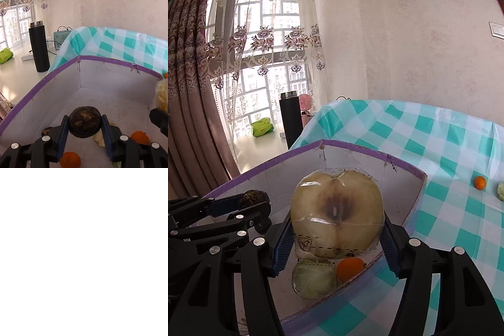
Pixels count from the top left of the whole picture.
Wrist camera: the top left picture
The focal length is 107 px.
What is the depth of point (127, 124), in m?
0.252
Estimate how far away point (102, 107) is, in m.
0.300
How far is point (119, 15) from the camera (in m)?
0.715
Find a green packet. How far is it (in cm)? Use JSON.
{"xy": [4, 56], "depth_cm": 56.4}
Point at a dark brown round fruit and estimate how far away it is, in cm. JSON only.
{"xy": [85, 123], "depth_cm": 10.4}
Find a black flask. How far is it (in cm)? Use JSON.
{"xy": [39, 47], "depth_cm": 36.4}
